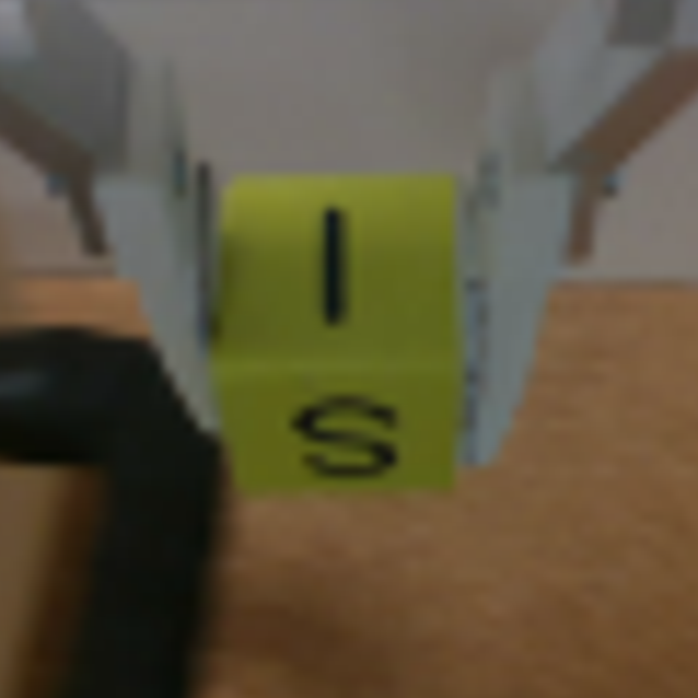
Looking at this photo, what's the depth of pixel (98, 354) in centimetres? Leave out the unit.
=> 28.5
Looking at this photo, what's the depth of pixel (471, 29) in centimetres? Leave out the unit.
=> 43.6
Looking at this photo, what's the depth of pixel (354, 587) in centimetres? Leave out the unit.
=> 44.0
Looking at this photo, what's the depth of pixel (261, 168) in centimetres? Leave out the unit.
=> 49.4
